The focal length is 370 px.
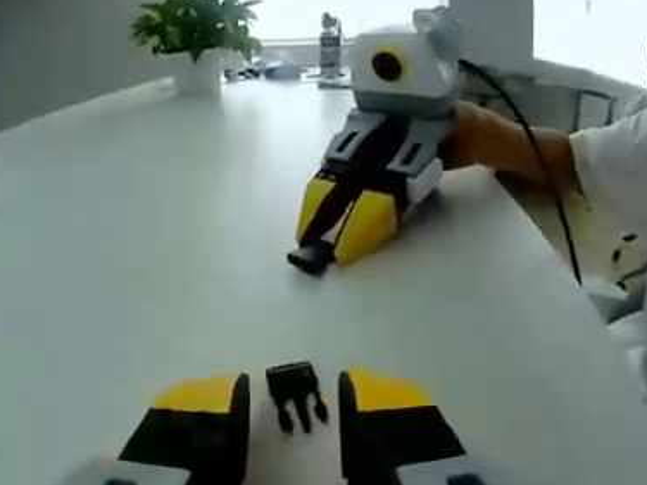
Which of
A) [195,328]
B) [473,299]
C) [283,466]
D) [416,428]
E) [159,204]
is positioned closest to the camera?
[416,428]

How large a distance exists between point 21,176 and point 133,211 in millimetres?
272

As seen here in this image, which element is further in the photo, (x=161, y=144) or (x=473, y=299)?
(x=161, y=144)

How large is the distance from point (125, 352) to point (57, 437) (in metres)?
0.058

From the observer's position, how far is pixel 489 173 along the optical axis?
376 mm

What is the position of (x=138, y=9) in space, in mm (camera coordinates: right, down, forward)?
(-1254, -1605, 1916)

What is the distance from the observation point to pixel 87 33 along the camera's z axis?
1979 millimetres

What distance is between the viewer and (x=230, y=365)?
0.516 ft

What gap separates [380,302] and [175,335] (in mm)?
110

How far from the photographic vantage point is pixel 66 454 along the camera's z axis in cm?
10.2

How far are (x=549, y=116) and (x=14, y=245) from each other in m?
2.759

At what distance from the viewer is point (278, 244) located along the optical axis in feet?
0.821

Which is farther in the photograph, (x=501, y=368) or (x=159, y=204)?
(x=159, y=204)

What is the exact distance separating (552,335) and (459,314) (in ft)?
0.187

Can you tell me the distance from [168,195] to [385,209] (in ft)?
0.682

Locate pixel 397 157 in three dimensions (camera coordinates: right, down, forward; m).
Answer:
(0.052, -0.057, 0.245)

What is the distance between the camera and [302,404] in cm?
13.8

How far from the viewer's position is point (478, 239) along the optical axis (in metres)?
0.256

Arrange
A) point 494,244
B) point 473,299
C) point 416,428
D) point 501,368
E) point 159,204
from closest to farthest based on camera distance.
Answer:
1. point 416,428
2. point 501,368
3. point 473,299
4. point 494,244
5. point 159,204

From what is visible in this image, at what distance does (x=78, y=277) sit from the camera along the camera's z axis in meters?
0.204

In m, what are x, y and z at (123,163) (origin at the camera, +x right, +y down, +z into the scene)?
(-0.253, -0.098, 0.407)

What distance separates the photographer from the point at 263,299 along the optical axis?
199 millimetres

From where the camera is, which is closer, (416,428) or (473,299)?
(416,428)
